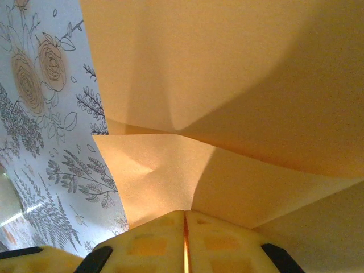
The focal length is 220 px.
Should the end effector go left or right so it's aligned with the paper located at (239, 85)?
Right, I think.

